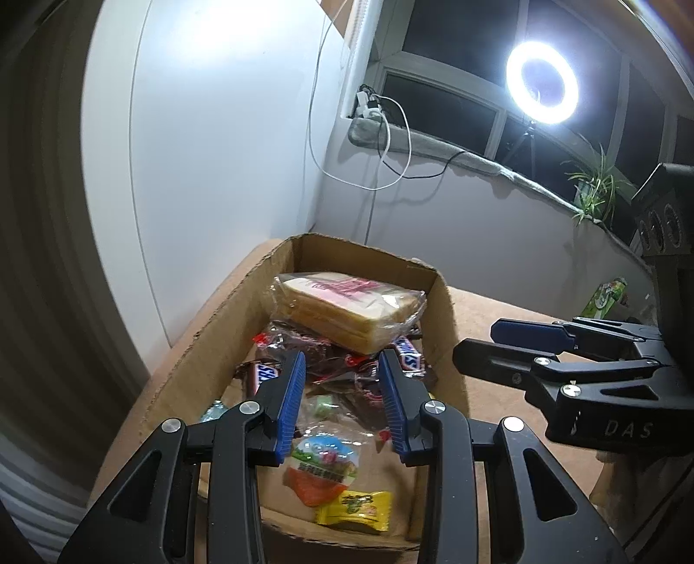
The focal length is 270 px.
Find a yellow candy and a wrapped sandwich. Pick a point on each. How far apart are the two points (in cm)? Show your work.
Yellow candy: at (358, 512), depth: about 11.3 cm
Wrapped sandwich: at (351, 308), depth: about 18.8 cm
Difference across the image: about 11.5 cm
Depth difference = 18.8 - 11.3 = 7.5 cm
Distance = sqrt(difference across the image^2 + depth difference^2) = sqrt(11.5^2 + 7.5^2) = 13.7 cm
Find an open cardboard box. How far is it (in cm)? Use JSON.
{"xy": [447, 330], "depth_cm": 21.1}
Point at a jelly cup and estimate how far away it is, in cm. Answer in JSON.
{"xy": [323, 473], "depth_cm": 12.7}
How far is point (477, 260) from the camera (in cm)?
74.0
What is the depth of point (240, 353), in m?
0.20
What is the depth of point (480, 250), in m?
0.72
